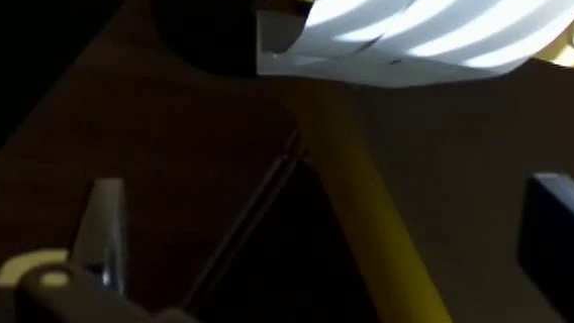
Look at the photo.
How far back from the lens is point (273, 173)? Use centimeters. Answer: 150.7
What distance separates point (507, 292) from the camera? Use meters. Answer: 1.044
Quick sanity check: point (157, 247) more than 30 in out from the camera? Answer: Yes
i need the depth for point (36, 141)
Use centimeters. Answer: 125.1
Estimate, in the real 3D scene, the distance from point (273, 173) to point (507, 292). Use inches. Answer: 22.9
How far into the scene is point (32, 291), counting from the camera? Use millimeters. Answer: 109
